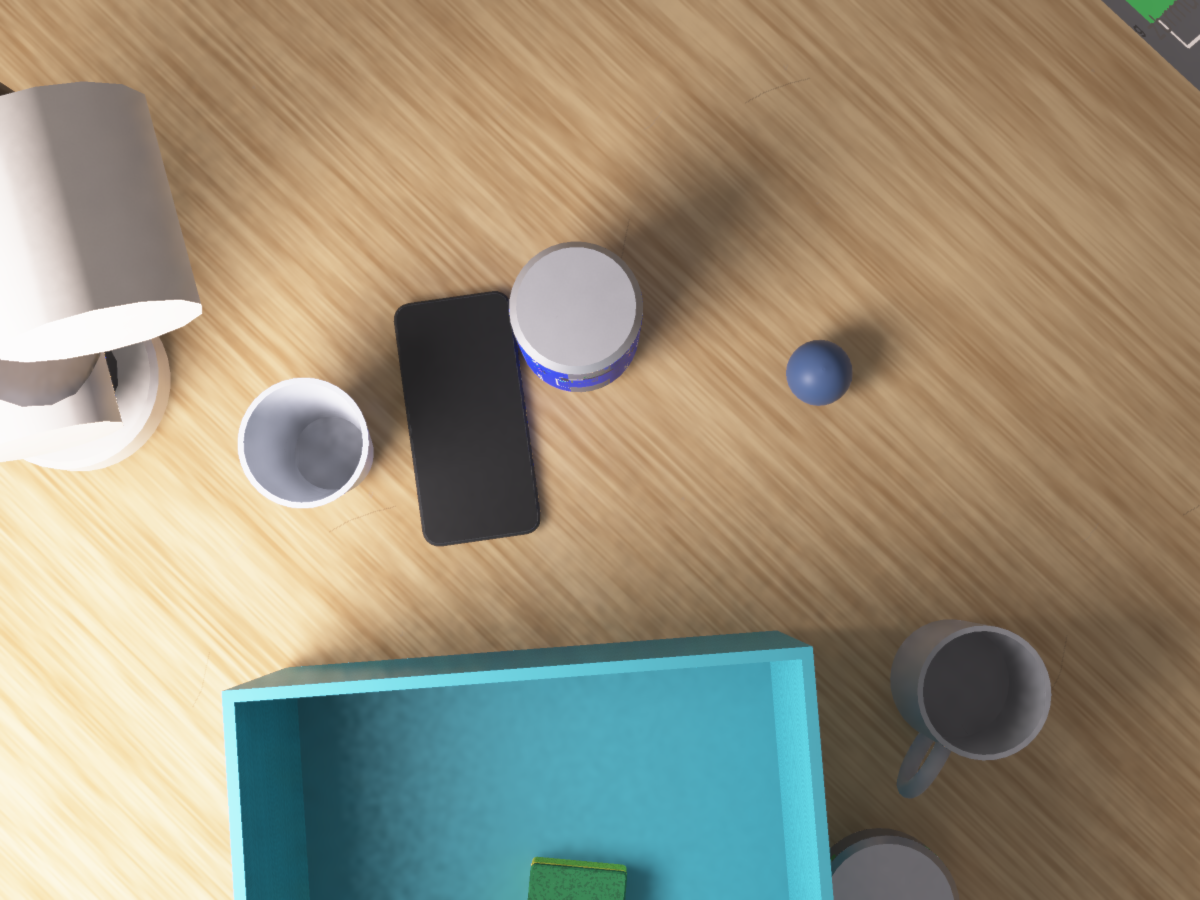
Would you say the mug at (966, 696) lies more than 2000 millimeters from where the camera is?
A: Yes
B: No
B
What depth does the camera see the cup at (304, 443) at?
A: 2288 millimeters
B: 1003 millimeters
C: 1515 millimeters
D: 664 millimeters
B
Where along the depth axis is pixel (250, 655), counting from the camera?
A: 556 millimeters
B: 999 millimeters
B
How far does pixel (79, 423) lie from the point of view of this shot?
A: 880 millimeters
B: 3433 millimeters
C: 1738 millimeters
A
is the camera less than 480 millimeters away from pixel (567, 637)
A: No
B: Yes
A
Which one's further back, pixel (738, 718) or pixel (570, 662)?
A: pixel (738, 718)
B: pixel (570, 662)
A
